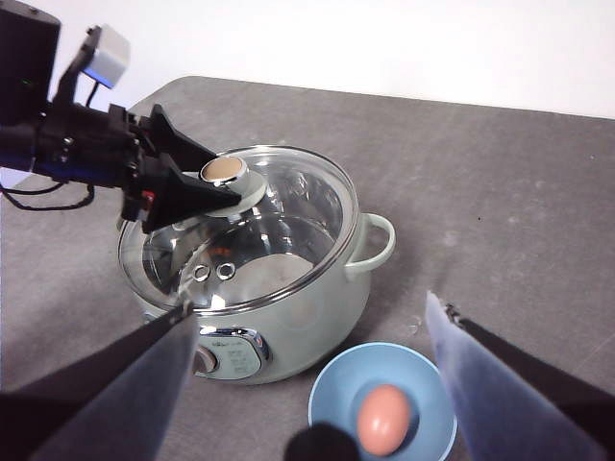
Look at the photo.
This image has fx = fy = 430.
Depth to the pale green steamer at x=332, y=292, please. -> ~38.1 centimeters
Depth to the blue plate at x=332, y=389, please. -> ~38.8 centimeters
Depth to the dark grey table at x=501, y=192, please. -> ~59.1 centimeters
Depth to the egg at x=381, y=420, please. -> ~36.2 centimeters
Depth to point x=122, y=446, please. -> ~8.8 centimeters
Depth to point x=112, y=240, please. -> ~64.4 centimeters
